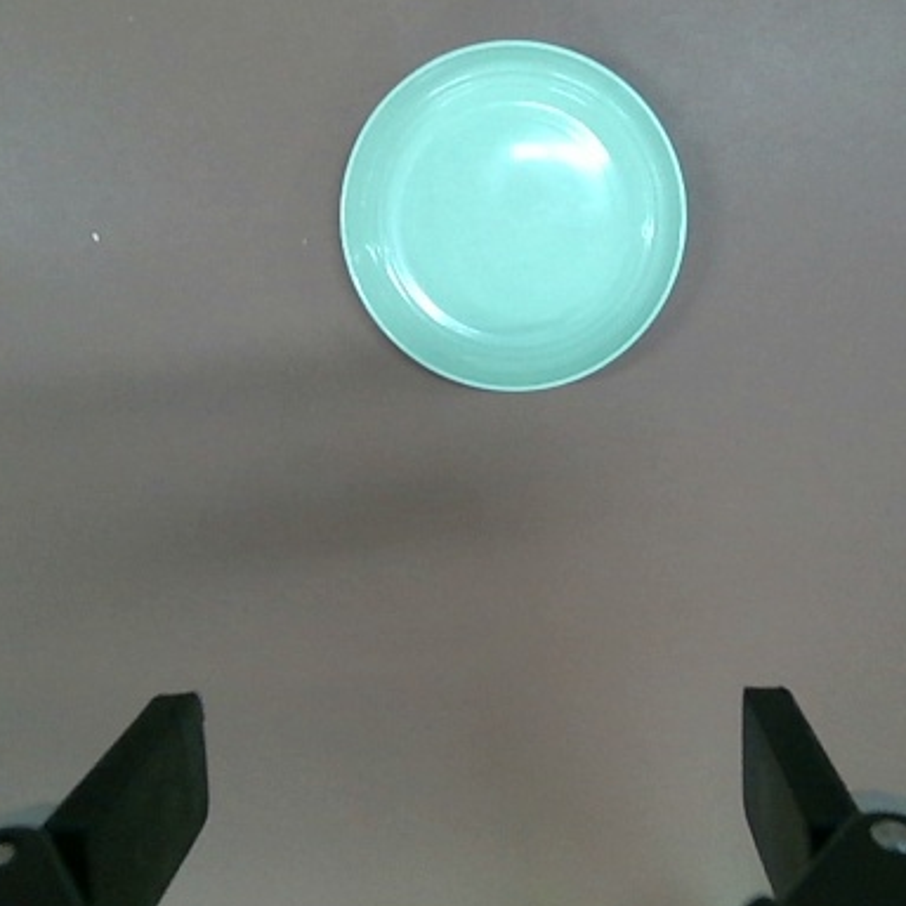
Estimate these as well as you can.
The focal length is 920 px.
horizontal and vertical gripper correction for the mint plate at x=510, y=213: 0.1 centimetres to the right, 11.0 centimetres up.
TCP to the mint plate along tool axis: 39.1 centimetres.
